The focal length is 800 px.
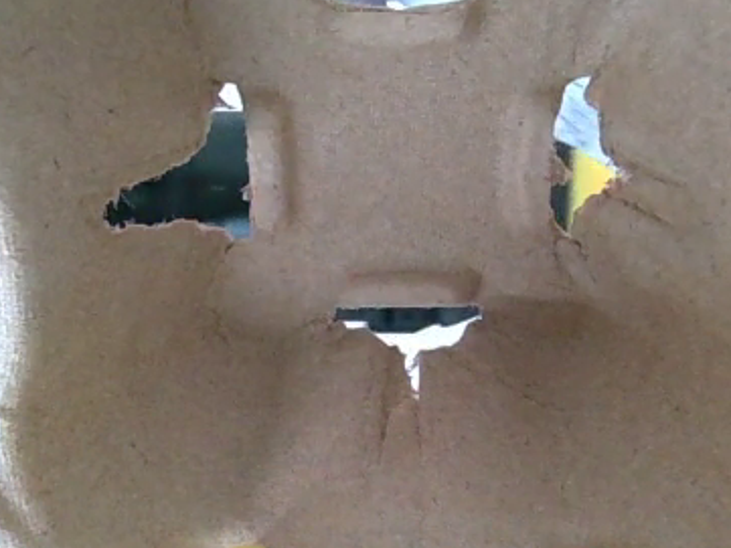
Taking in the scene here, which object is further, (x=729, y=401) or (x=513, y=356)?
(x=513, y=356)

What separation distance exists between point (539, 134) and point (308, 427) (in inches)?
1.94

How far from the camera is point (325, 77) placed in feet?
0.35

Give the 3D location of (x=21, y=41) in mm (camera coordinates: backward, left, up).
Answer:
(-80, 34, 23)

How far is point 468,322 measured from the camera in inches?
4.63

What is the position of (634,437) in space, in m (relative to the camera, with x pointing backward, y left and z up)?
(-0.093, -0.032, -0.020)

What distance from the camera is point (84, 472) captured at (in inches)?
3.63

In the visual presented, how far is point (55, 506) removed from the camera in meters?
0.09

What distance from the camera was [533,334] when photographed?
111 mm

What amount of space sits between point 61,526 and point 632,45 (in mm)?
83

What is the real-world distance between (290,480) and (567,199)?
0.13m

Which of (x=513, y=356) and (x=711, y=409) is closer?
(x=711, y=409)

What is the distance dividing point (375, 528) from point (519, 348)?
3.4cm

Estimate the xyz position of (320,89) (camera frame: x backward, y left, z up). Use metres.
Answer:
(-0.106, 0.006, 0.024)

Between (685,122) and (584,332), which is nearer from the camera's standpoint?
(685,122)

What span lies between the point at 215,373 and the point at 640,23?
0.07m

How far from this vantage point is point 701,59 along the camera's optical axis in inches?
3.08

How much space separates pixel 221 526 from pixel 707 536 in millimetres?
55

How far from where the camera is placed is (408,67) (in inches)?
4.10

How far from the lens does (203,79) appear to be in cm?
10.4

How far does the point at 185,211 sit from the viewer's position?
219mm
